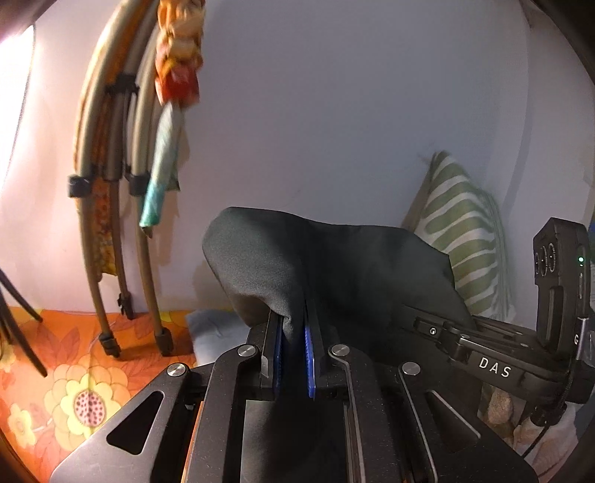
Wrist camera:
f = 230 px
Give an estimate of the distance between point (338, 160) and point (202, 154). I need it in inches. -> 8.1in
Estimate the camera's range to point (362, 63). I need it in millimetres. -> 249mm
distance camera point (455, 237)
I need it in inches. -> 15.5in
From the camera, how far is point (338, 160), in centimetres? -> 33.7cm
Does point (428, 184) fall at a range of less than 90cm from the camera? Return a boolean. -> true
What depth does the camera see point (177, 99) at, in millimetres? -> 137mm
